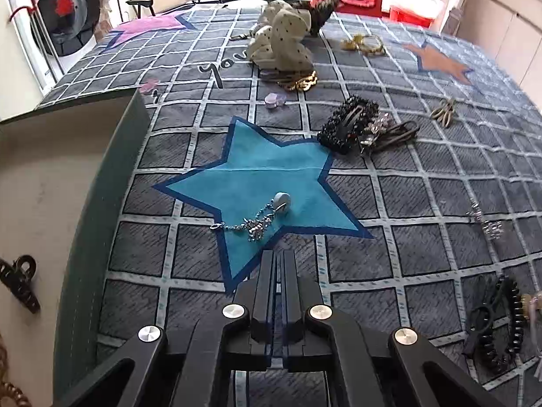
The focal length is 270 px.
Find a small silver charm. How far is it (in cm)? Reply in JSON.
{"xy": [256, 225], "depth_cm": 15.6}
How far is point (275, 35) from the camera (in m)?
0.24
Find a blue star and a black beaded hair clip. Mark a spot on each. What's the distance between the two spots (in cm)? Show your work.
Blue star: pixel (256, 166), depth: about 18.3 cm
Black beaded hair clip: pixel (339, 134), depth: about 19.9 cm
Gap in the image plane: about 6.6 cm
Depth gap = 19.9 - 18.3 = 1.6 cm
Straight-line distance = sqrt(gap in the image plane^2 + depth gap^2) = sqrt(6.6^2 + 1.6^2) = 6.8 cm
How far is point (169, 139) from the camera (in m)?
0.20
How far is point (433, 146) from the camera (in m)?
0.20
